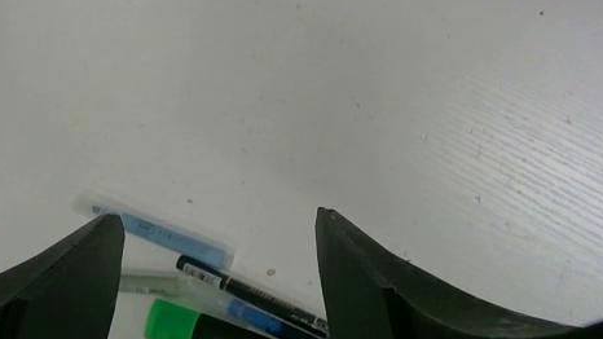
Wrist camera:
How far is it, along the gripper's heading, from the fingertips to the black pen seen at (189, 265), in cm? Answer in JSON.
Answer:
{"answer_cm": 7.2}
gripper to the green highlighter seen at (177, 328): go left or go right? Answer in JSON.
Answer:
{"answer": "left"}
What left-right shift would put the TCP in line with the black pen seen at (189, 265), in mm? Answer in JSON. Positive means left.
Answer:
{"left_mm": 24}
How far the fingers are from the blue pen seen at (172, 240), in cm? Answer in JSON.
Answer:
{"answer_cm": 18.3}
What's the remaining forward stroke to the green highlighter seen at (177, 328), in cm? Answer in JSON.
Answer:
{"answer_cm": 3.6}
